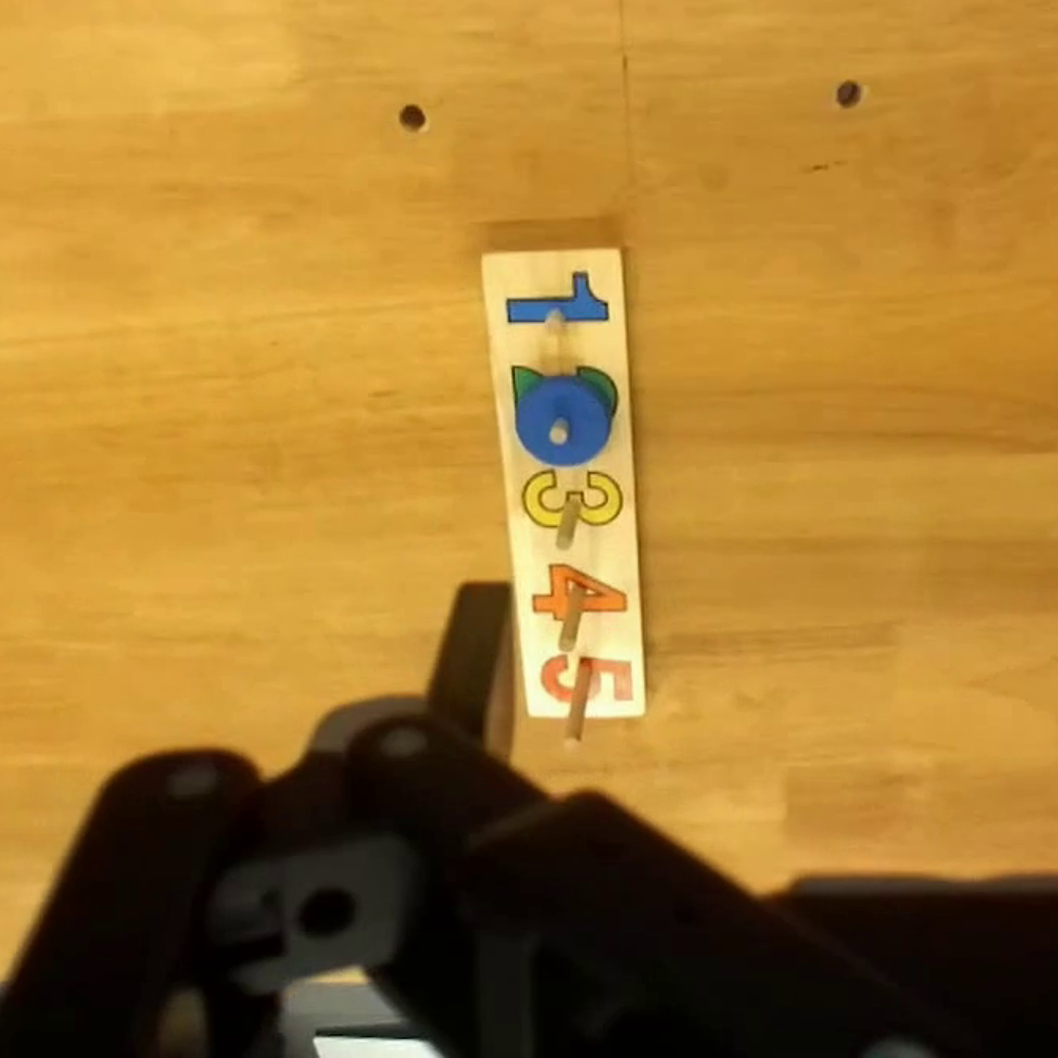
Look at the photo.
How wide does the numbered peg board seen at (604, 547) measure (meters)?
0.056 m
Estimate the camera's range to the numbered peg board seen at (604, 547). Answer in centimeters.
50.2 cm
